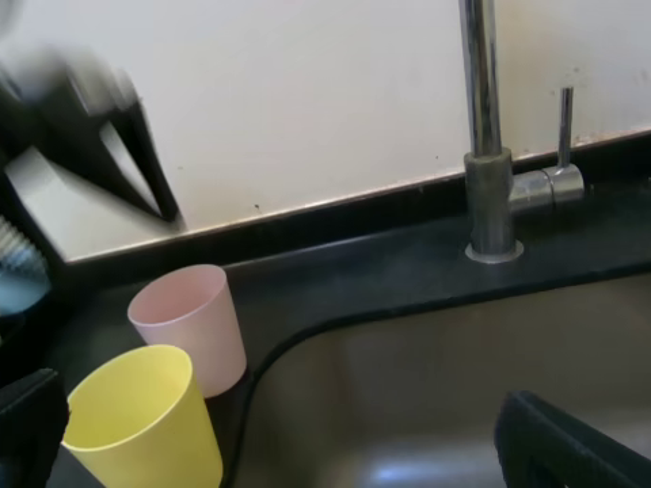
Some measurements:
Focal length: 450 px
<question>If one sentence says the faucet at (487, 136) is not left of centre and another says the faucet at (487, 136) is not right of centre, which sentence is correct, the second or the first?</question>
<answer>the first</answer>
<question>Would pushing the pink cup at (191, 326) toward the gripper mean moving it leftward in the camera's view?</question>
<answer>no</answer>
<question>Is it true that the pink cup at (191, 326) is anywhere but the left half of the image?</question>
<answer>no</answer>
